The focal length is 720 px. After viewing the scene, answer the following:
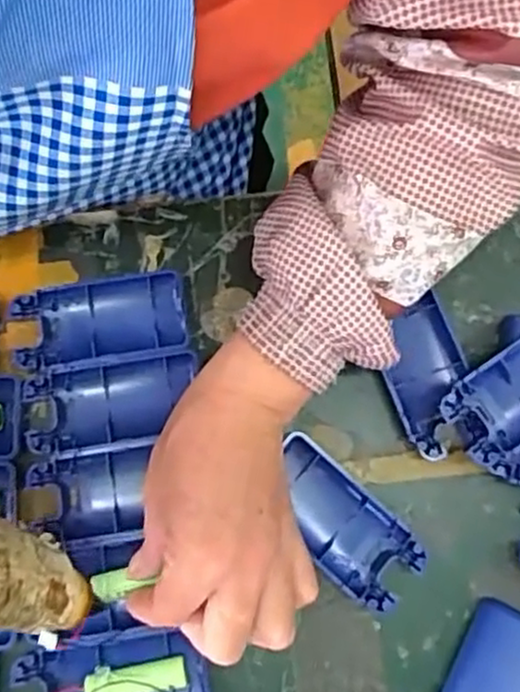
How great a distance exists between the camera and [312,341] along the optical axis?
1.048 ft

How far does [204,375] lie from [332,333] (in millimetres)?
62

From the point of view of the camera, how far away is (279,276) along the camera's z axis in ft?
1.05

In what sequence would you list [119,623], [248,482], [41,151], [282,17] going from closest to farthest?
[282,17] → [41,151] → [248,482] → [119,623]

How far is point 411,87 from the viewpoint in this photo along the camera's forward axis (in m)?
0.30

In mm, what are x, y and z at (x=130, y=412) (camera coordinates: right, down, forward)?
(-70, 35, 385)

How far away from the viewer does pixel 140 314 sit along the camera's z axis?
0.39m

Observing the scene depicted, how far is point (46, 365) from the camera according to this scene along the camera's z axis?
0.38 meters

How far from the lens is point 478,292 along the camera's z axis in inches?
16.17

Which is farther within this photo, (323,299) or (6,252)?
(6,252)

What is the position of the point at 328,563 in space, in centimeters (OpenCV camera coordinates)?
(3.5, 11.0, 37.6)

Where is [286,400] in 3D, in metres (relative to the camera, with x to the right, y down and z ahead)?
(0.012, 0.024, 0.331)

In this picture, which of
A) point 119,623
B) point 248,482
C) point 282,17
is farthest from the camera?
point 119,623

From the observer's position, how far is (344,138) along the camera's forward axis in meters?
0.32

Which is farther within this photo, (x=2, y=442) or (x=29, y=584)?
(x=2, y=442)

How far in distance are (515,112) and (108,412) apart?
0.25 metres

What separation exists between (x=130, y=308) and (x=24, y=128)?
128 millimetres

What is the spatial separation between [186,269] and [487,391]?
0.17 m

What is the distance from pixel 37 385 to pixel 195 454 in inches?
4.36

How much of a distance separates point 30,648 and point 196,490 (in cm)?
13.3

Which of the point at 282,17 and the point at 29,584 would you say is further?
the point at 29,584

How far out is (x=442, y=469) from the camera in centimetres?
39.2

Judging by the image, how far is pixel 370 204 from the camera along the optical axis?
12.22 inches
